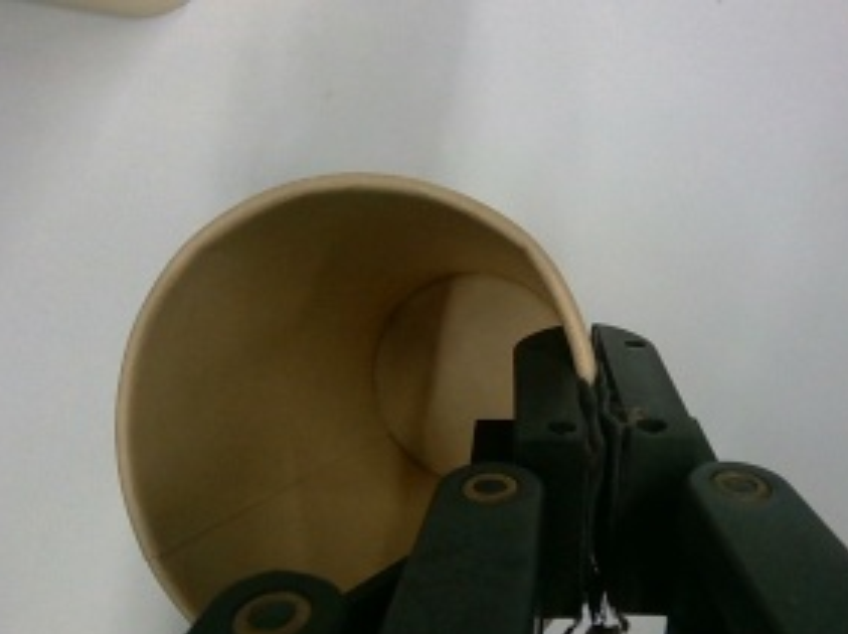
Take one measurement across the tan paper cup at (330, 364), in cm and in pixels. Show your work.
True span ≈ 6.9 cm
Endpoints: (142, 541), (495, 211)
Span in pixels = √((495 − 142)² + (541 − 211)²) = 483 px
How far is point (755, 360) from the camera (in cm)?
17.5
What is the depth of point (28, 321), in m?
0.19
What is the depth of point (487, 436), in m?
0.10
